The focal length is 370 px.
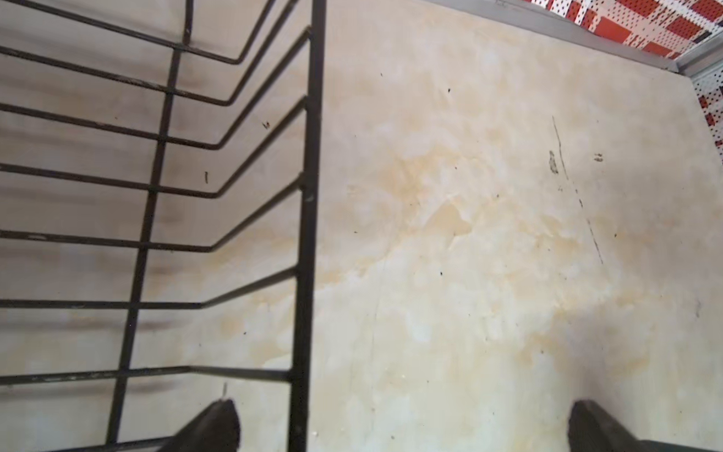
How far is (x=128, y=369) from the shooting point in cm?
18.4

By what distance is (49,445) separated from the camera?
0.560 ft

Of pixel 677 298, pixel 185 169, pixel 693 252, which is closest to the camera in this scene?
pixel 185 169

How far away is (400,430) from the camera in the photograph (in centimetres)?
22.3

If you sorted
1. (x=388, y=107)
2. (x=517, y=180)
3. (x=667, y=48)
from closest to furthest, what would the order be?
(x=388, y=107) → (x=517, y=180) → (x=667, y=48)

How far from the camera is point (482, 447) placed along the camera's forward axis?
23.9 centimetres

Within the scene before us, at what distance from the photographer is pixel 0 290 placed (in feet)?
0.582

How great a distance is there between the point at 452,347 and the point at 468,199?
0.107m

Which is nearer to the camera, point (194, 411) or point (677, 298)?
point (194, 411)

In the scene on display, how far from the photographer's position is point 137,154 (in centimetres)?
20.9

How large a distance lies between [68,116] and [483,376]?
0.912ft

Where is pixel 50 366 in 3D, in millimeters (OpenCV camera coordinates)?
(-131, 56, 177)

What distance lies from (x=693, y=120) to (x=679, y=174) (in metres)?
0.127

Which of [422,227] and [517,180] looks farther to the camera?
[517,180]

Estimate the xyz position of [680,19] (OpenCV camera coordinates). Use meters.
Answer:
(0.456, -0.275, 0.470)

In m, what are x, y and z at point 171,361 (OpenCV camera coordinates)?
(-0.090, 0.061, 0.192)

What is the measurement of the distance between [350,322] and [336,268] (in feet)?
0.104

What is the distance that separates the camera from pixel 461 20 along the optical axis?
341 mm

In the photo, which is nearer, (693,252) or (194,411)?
(194,411)

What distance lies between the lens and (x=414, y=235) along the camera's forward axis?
0.855ft

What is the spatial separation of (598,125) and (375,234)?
0.308 meters

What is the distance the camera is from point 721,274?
1.329 ft

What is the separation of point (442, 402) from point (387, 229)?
0.110 meters
